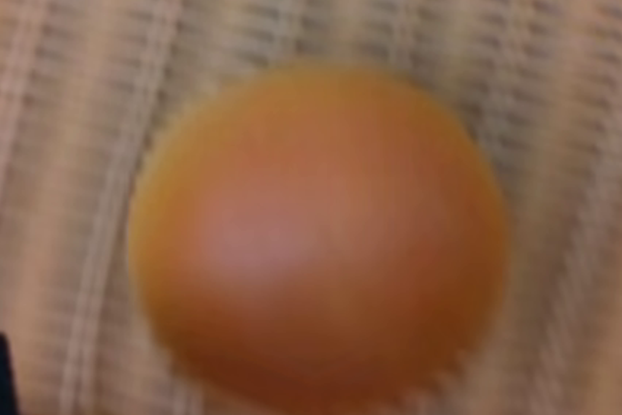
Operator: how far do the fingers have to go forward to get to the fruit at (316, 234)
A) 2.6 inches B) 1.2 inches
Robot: B
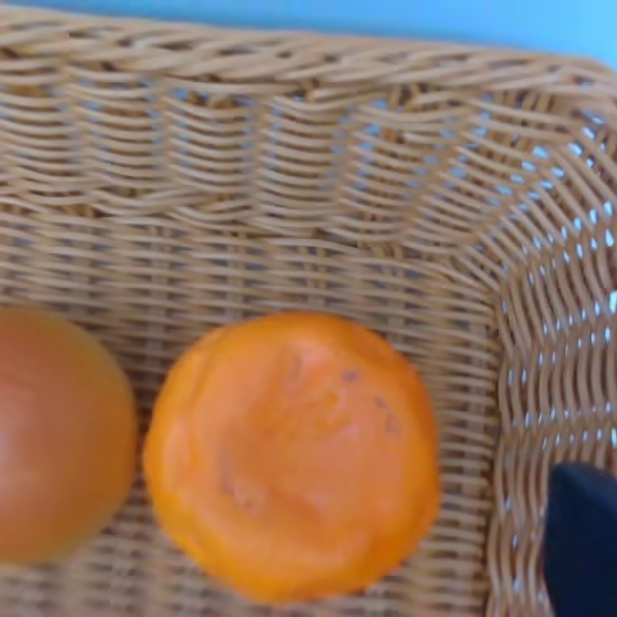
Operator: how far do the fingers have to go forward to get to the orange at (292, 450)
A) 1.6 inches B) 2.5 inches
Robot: B
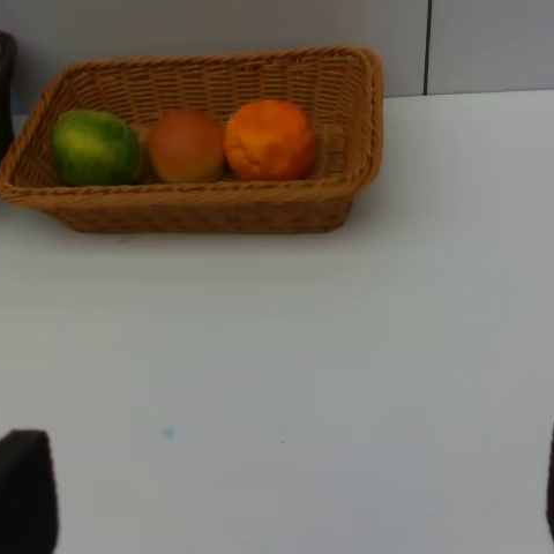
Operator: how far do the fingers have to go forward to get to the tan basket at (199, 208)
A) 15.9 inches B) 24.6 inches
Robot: A
